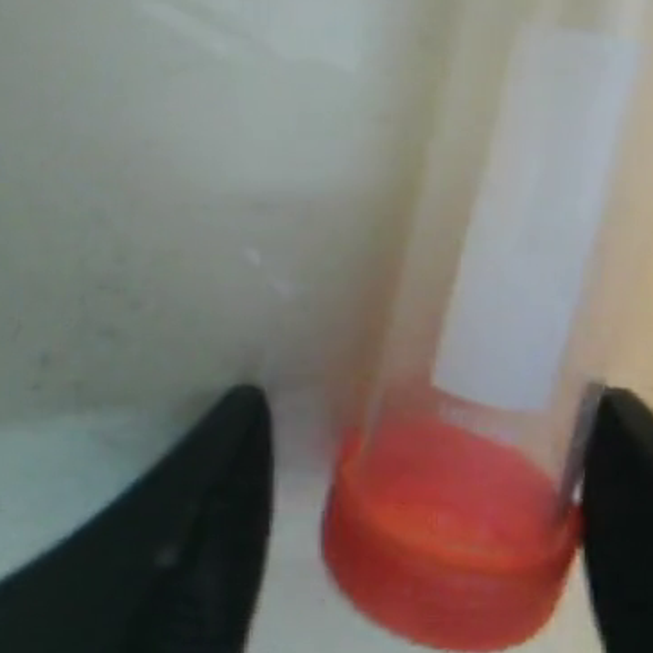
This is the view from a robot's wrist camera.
Please report the distance between the fingertips and the orange-red cap at (449,560). Give it in meters. Return JSON.

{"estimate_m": 0.022}

